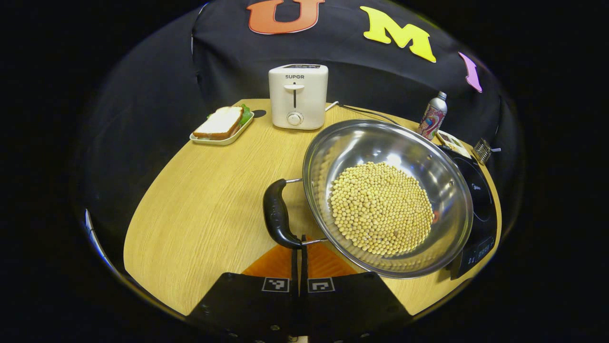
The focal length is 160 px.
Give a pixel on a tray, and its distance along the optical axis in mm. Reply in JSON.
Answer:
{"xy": [219, 142], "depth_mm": 277}

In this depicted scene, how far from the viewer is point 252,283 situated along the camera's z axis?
61 mm

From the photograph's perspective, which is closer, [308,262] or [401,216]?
[308,262]

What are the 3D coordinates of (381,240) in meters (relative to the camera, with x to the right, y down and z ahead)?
(0.104, 0.099, 0.166)

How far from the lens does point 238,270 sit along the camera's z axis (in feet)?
0.451

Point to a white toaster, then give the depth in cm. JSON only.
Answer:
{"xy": [298, 96], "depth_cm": 25.7}

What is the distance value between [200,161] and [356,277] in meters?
0.325

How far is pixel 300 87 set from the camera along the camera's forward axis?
0.774 ft

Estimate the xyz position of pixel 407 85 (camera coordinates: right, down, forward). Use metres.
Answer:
(0.430, -0.420, 0.412)

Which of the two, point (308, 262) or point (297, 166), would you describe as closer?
point (308, 262)

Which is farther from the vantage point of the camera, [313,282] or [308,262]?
[308,262]

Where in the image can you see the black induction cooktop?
[480,195]

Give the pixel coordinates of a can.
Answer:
(433, 115)

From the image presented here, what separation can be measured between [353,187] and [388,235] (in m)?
0.097

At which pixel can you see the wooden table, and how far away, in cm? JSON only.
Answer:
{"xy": [204, 200], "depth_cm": 20.2}

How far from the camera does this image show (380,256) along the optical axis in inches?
5.88

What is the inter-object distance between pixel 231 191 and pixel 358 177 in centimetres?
20.3

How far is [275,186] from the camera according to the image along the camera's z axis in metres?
0.143

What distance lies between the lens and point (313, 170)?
180 millimetres

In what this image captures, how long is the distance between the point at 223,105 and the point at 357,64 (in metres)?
0.594

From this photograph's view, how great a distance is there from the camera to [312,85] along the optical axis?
23.8 centimetres

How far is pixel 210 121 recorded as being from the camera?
0.956 ft

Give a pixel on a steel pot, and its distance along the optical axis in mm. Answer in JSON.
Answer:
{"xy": [366, 143], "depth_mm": 248}
